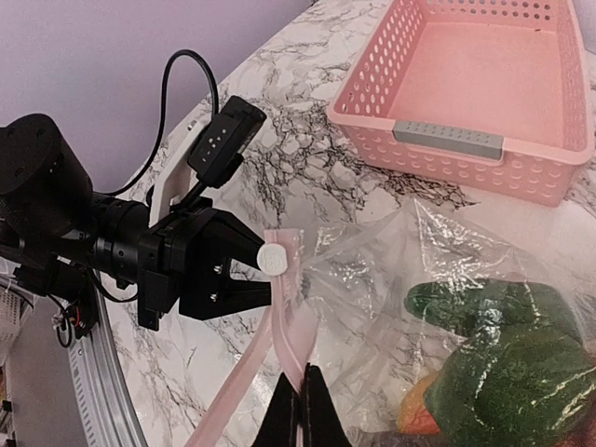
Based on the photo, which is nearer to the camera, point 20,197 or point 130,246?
point 20,197

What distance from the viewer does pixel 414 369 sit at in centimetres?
19.8

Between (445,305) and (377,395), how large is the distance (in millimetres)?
80

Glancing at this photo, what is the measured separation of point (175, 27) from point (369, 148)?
509 mm

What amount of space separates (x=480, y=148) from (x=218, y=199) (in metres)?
0.315

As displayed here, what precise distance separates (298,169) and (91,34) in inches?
19.15

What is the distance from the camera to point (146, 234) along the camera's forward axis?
166 mm

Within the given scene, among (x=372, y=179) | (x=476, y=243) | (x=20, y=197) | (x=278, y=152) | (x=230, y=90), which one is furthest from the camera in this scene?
(x=230, y=90)

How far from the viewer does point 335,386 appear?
21.9 cm

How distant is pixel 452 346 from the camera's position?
19.1cm

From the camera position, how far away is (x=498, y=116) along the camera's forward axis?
0.861 feet

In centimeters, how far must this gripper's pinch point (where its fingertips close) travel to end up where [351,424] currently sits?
14.8

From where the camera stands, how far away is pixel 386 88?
1.053ft

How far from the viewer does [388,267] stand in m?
0.256

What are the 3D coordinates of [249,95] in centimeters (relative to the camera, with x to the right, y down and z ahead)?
(-6.7, -20.5, 49.7)

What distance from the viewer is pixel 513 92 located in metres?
0.264

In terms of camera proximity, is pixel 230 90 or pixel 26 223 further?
pixel 230 90

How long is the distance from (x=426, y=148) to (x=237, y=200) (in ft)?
0.772

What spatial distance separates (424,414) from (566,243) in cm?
17.3

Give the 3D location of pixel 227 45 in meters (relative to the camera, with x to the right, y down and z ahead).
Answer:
(-0.134, -0.378, 0.614)

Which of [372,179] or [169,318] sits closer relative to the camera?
[372,179]

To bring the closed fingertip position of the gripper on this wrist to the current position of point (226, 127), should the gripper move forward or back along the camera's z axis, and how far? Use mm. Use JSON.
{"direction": "forward", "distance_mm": 76}

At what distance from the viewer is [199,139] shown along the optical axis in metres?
0.175

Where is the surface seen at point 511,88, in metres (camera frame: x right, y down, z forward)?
(0.237, -0.141, 0.267)

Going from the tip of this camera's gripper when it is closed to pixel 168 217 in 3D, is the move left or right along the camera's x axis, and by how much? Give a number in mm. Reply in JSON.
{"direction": "left", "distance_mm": 76}

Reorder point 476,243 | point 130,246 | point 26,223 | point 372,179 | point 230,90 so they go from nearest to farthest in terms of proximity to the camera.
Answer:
point 26,223 → point 130,246 → point 476,243 → point 372,179 → point 230,90

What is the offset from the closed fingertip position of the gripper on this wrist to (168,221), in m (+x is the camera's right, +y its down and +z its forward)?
(-0.074, -0.052, 0.089)
